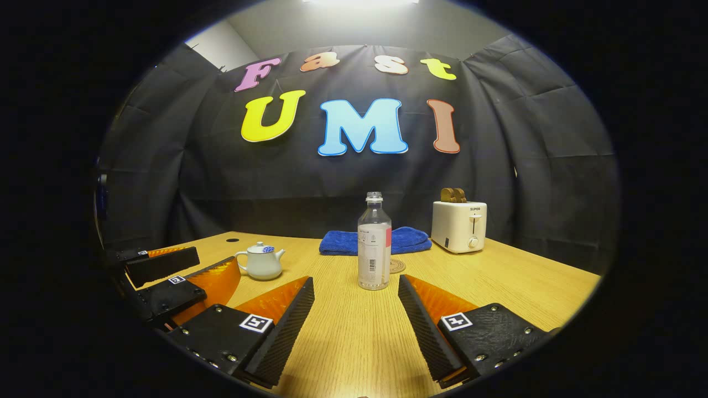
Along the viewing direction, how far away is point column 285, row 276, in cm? 33.0 centimeters.
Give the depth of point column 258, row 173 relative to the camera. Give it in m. 0.658 meters.
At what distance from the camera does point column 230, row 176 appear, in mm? 653 millimeters.
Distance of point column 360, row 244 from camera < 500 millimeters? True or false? True.
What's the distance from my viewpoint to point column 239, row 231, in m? 0.679 meters.
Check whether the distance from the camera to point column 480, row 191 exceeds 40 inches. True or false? False.
